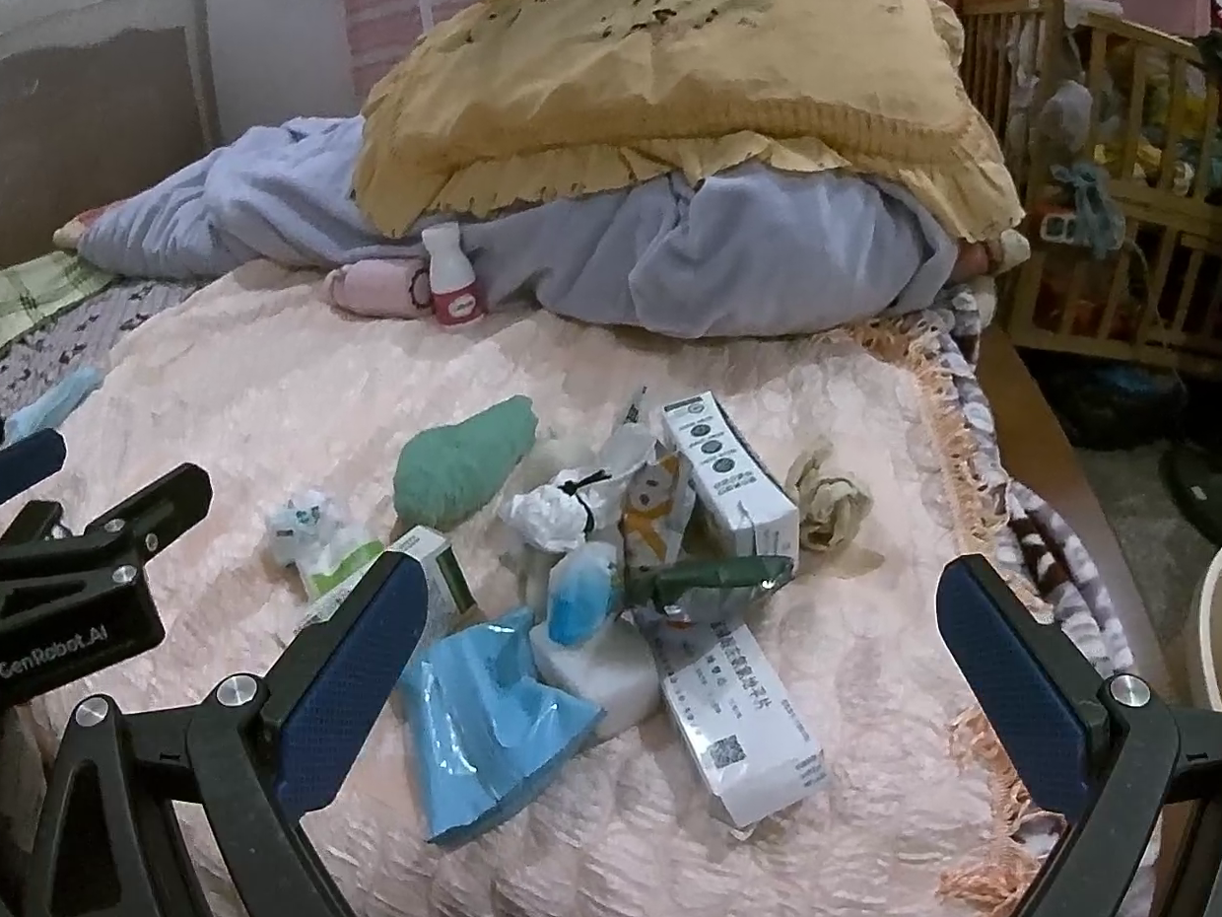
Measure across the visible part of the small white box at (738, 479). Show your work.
Physical size ≈ 3.8 cm
Endpoints: (699, 502), (764, 466)
Size in pixels = sqrt((764 - 699)^2 + (502 - 466)^2) = 74 px
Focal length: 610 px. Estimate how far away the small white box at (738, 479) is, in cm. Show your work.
Depth = focal length * physical size / size in pixels = 610 * 3.8 / 74 = 31.3 cm
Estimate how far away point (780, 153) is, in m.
0.444
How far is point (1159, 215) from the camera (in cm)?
78.7
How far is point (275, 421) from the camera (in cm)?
46.7
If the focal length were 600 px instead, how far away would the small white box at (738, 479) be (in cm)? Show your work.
Depth = focal length * physical size / size in pixels = 600 * 3.8 / 74 = 30.8 cm
